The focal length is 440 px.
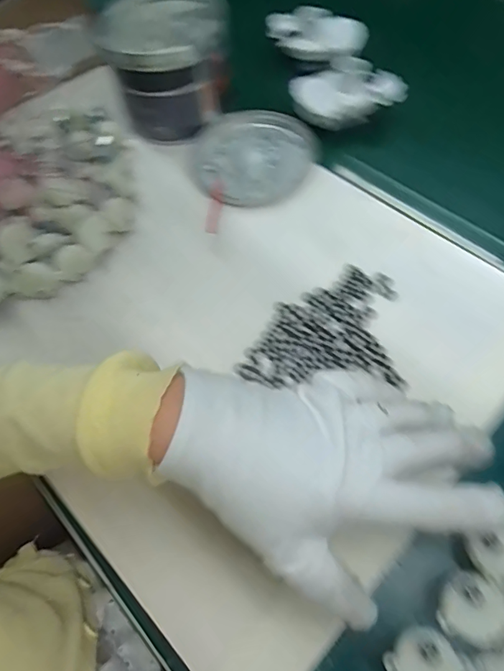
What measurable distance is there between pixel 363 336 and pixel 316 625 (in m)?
0.21

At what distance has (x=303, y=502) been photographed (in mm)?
208

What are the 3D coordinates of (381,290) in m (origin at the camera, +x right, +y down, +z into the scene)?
(0.112, -0.040, 0.380)

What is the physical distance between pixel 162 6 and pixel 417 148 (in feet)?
1.85

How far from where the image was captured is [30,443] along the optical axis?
0.23m

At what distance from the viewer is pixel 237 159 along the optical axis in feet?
1.54

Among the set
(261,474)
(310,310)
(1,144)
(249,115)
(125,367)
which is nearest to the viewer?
(261,474)

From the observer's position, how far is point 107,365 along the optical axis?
228 mm

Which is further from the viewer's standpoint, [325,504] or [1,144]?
[1,144]

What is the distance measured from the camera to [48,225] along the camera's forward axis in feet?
1.37

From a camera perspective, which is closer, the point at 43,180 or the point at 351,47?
the point at 43,180

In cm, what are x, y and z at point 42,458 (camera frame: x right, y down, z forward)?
(-11.5, 6.8, 23.9)

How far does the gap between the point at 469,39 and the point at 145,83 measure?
0.63 metres

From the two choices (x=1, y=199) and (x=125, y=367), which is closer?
(x=125, y=367)

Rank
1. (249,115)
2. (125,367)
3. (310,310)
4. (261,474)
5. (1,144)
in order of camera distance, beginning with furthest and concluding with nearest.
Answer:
(249,115)
(1,144)
(310,310)
(125,367)
(261,474)

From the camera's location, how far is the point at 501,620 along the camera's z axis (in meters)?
0.25

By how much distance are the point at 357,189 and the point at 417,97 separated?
1.690ft

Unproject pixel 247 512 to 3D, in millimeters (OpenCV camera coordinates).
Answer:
(-2, 83, 207)

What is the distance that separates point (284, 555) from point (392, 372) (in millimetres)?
184

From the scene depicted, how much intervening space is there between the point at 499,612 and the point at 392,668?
69 millimetres

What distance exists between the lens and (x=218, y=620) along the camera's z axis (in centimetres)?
28.7

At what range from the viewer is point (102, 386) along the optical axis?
0.725ft

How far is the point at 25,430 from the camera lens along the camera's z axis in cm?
23.1
